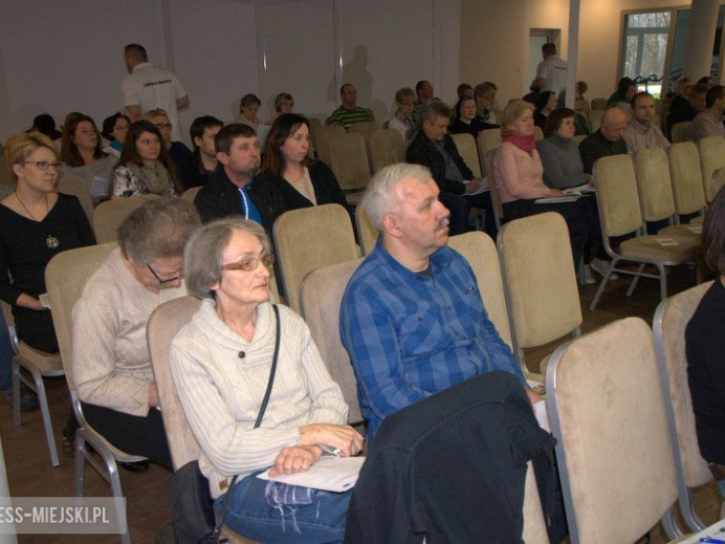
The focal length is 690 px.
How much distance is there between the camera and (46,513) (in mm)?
2507

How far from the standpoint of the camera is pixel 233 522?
5.44 feet

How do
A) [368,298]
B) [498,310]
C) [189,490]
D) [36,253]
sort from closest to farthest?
[189,490] → [368,298] → [498,310] → [36,253]

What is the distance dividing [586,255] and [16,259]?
13.3 ft

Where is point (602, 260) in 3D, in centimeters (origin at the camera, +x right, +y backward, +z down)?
(189, -543, -9)

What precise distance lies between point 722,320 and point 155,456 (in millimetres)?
1607

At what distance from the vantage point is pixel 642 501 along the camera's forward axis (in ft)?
5.13

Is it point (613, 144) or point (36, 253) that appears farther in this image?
point (613, 144)

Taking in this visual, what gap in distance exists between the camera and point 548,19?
13101 millimetres

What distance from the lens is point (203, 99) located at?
994 cm

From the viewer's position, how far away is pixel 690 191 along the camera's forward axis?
500 centimetres

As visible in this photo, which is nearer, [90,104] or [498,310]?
[498,310]

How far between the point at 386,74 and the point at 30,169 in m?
8.91

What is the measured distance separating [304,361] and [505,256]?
3.50ft

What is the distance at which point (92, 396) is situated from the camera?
6.63 feet

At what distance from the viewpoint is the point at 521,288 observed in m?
2.61

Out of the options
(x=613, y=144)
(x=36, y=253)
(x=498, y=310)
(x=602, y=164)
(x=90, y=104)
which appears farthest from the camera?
(x=90, y=104)

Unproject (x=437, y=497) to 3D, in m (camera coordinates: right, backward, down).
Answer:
(0.12, -1.09, 0.36)

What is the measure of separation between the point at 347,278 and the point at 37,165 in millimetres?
1669

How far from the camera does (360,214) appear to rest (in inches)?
124

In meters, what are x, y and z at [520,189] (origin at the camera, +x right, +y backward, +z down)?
(1.10, -4.84, -0.58)

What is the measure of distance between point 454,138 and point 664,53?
9087 millimetres

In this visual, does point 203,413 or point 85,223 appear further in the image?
point 85,223
